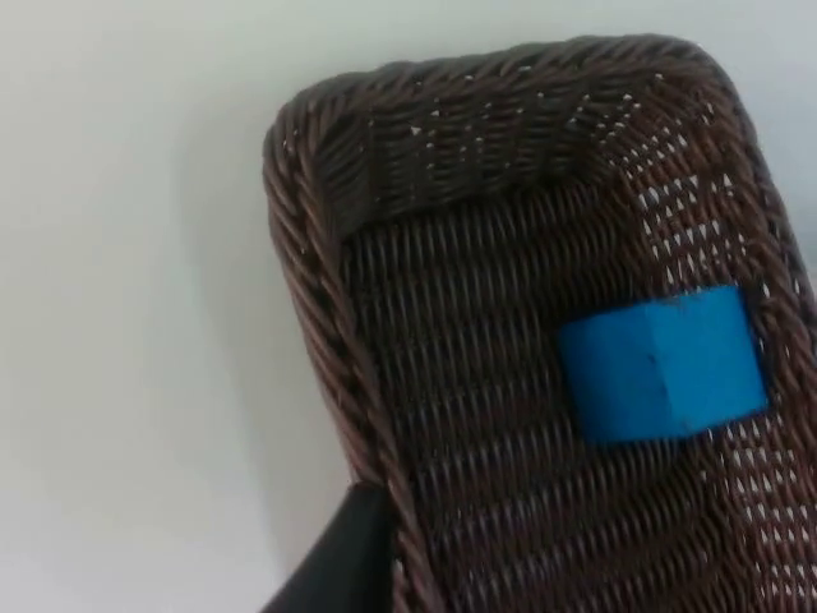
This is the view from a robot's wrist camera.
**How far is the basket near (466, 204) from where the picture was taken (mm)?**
329mm.

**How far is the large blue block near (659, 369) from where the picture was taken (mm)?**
280mm.

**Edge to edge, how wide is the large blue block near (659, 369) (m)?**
0.049m or so.

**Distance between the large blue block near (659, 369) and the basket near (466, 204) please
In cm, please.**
Looks like 10.5cm.

